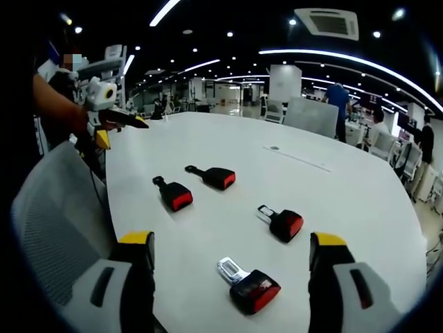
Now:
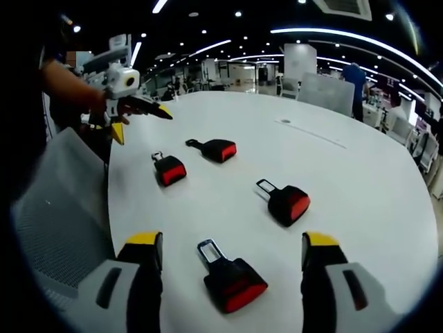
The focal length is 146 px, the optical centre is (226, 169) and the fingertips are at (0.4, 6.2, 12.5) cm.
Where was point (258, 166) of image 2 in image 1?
[256, 192]
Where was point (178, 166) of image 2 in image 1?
[185, 193]
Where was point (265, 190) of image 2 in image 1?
[266, 214]
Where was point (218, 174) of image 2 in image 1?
[221, 200]
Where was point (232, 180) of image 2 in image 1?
[235, 205]
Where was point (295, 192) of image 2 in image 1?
[292, 215]
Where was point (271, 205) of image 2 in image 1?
[272, 226]
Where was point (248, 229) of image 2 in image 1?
[255, 247]
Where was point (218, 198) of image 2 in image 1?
[225, 222]
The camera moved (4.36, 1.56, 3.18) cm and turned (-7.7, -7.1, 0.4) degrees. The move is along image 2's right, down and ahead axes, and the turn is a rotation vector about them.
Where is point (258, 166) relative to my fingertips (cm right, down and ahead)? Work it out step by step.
Same point in image 1: (256, 192)
Lens distortion: small
With the camera's turn undone = (256, 192) rotated by (7.7, 7.1, -0.4) degrees = (275, 172)
Disparity in x = 275 − 258 = 17 px
Pixels from centre = 275 − 226 = 49 px
Depth = (focal length × move right − pixels from centre × move ahead) ÷ disparity = (146 × 4.36 − 49 × 3.18) ÷ 17 = (636.56 − 155.82) ÷ 17 = 480.74 ÷ 17 = 28.3 cm
Right of the camera ≈ 6.3 cm
Down from the camera ≈ -0.7 cm
From the fingertips = (right, down, depth) − fingertips = (6.3, -0.7, 28.3) − (0.4, 6.2, 12.5) = (5.9, -6.9, 15.8) cm
If I closed now, would that point be between the fingertips? no
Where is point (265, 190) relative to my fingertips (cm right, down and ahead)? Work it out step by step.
Same point in image 1: (266, 214)
Lens distortion: too large to triangulate
Estimated depth ≈ 21.8 cm
Right of the camera ≈ 6.0 cm
Down from the camera ≈ 3.2 cm
From the fingertips = (right, down, depth) − fingertips = (6.0, 3.2, 21.8) − (0.4, 6.2, 12.5) = (5.6, -3.0, 9.3) cm
If I closed now, would that point be between the fingertips? no
